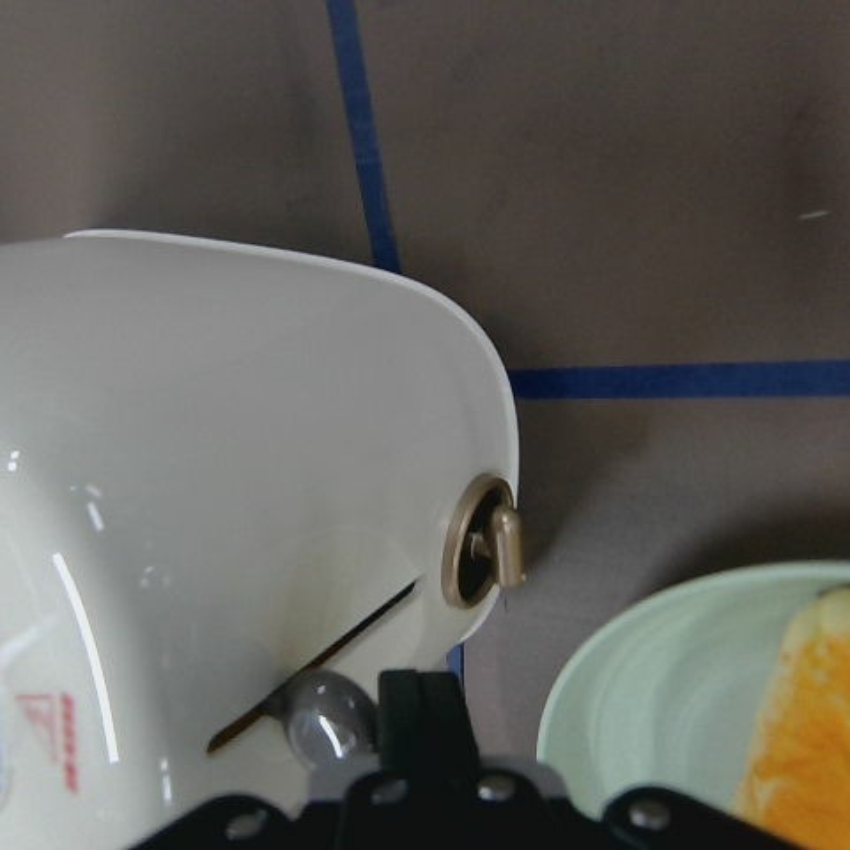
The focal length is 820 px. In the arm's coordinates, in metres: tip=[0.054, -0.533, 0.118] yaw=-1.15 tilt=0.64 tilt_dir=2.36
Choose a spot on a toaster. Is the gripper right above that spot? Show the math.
Toaster: pixel (215, 470)
Going straight down, the gripper lands at: (624, 498)
Gap right in the picture ~ -0.041 m
Gap up in the picture ~ 0.047 m
Picture right, in the arm's axes = (cos(yaw), sin(yaw)) = (cos(-1.15), sin(-1.15)) = (0.408, -0.913)
Picture up, in the arm's axes = (-sin(yaw), cos(yaw)) = (0.913, 0.408)
Move = gap right * picture right + gap up * picture up = -0.041 * (0.408, -0.913) + 0.047 * (0.913, 0.408) = (0.026, 0.057) m
Target = tip + move = (0.054, -0.533) + (0.026, 0.057) = (0.080, -0.476) m
Distance to move = sqrt(0.026**2 + 0.057**2) = 0.063 m
Lined up (within 0.02 m)? 0.063 >= 0.02, so no
